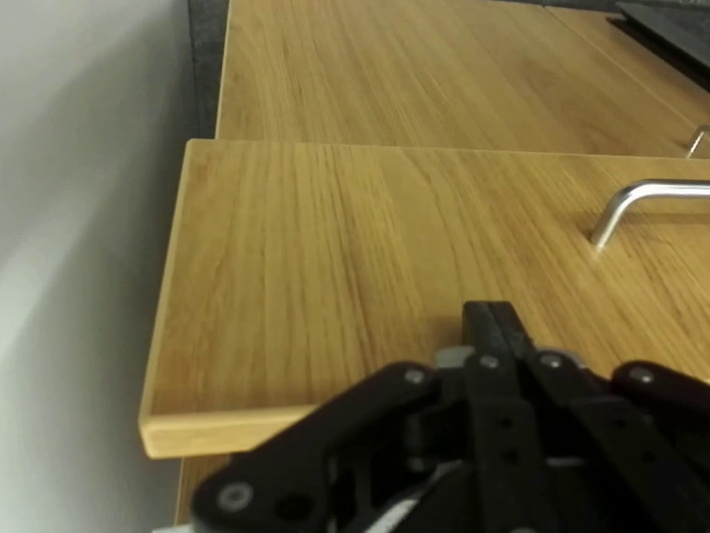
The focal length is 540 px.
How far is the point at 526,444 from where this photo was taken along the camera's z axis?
0.295ft

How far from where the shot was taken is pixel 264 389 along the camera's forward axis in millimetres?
162

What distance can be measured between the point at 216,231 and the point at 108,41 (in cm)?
30.0

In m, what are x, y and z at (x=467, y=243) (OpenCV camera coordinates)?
(0.046, -0.009, 0.218)

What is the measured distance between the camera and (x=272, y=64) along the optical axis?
0.513 metres

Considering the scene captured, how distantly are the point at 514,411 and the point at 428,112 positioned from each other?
410mm

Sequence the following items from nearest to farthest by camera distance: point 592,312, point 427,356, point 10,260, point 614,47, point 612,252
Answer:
point 427,356 < point 592,312 < point 612,252 < point 10,260 < point 614,47

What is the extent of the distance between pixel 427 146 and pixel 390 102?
0.257 ft

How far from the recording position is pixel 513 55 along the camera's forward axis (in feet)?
2.027

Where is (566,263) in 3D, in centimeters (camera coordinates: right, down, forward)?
(8.6, -0.1, 21.6)

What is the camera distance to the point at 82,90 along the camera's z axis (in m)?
0.367

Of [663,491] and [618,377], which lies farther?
[618,377]

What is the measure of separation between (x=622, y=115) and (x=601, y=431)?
509mm

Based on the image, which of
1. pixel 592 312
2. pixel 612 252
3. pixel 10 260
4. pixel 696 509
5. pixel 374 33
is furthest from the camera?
pixel 374 33

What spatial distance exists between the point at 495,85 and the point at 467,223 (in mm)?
365

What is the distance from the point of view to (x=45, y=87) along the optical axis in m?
0.312

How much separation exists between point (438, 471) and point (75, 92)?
34.3 cm

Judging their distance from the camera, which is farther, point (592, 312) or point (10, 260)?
point (10, 260)

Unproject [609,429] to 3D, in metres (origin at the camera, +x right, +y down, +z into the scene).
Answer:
(0.045, 0.029, 0.093)

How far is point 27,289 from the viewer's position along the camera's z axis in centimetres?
28.7

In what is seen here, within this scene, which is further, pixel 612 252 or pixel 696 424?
pixel 612 252

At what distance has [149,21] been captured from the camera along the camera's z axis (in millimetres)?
550

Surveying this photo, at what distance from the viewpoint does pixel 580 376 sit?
0.389 ft
